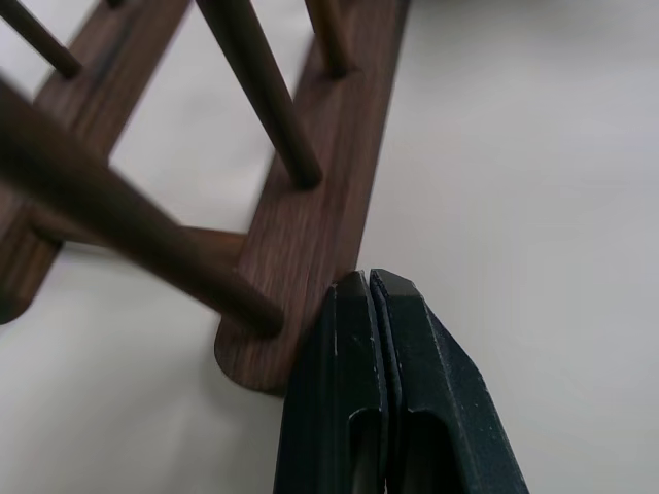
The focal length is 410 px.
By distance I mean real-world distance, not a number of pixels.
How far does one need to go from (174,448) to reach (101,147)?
0.116 m

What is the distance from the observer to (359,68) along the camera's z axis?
12.2cm

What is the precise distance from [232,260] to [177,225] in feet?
0.144

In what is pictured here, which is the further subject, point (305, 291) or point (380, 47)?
point (380, 47)

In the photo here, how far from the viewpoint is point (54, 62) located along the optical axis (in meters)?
0.155

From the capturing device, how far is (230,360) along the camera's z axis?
3.63 inches

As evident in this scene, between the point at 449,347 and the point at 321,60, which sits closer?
the point at 449,347

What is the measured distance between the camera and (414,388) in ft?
0.200

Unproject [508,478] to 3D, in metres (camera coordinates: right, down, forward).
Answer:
(0.022, 0.029, 0.052)

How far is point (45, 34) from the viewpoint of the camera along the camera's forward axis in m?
0.150

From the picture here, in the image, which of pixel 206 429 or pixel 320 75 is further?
pixel 320 75

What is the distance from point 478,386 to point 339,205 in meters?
0.055

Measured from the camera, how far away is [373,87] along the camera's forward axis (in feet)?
0.390

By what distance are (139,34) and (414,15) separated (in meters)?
0.114

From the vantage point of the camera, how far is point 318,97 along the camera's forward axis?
12.1cm

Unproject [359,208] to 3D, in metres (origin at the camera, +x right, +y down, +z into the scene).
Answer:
(0.008, -0.011, 0.109)

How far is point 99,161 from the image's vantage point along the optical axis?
55 mm

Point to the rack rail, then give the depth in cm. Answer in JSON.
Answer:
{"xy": [310, 207], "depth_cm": 10.3}
